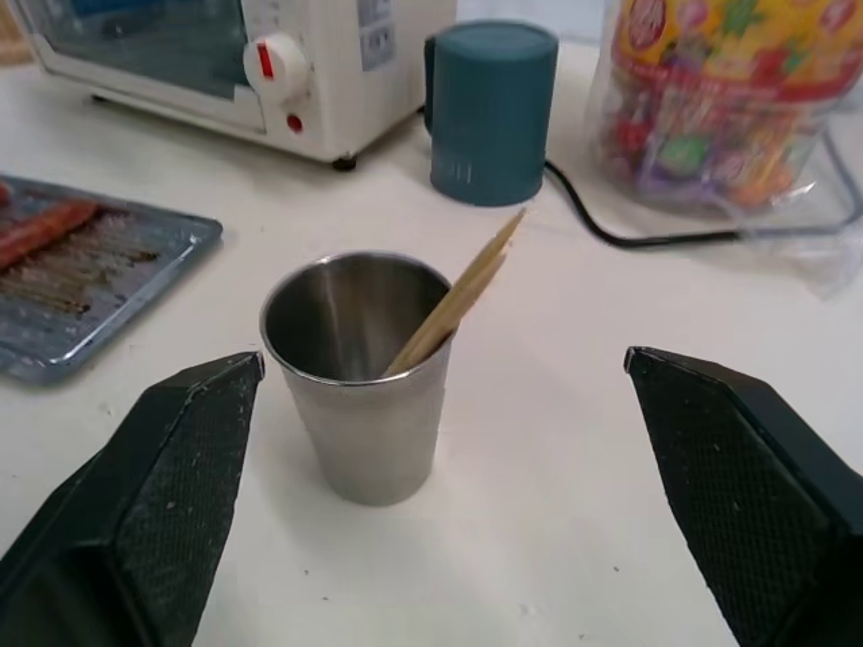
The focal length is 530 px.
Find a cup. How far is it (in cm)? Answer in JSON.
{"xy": [362, 392], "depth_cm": 16.2}
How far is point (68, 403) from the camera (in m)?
0.26
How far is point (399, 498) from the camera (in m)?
0.22
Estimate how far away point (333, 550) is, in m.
0.20
